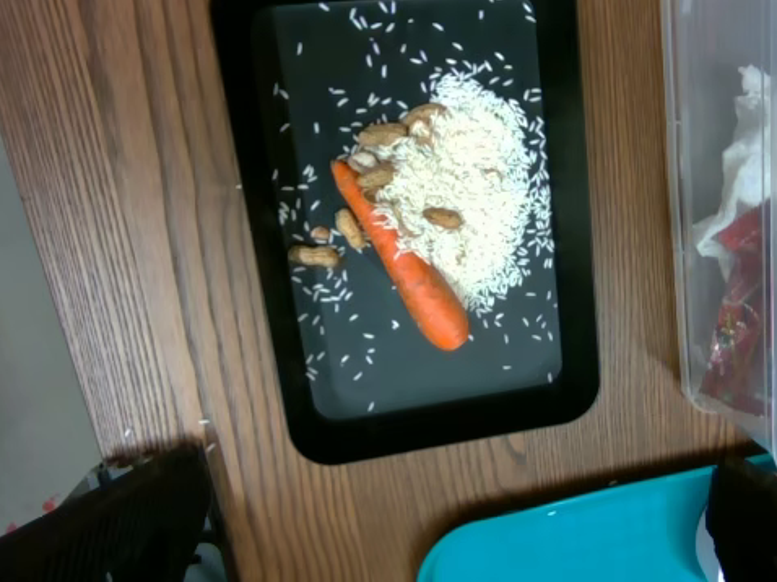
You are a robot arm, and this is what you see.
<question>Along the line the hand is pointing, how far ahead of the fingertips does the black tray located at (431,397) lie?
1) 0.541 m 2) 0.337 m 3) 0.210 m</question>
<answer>3</answer>
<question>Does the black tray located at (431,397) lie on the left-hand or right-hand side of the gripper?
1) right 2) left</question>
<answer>2</answer>
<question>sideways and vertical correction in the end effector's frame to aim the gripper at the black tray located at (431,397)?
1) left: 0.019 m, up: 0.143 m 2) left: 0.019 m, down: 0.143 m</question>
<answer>2</answer>
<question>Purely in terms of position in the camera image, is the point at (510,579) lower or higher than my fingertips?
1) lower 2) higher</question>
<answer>1</answer>
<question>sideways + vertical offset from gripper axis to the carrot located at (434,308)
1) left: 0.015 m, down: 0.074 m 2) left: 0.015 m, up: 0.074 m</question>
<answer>1</answer>
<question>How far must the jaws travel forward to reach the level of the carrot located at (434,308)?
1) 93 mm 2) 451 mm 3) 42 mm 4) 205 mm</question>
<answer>4</answer>
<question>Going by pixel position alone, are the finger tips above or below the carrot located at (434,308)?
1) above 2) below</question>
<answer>2</answer>
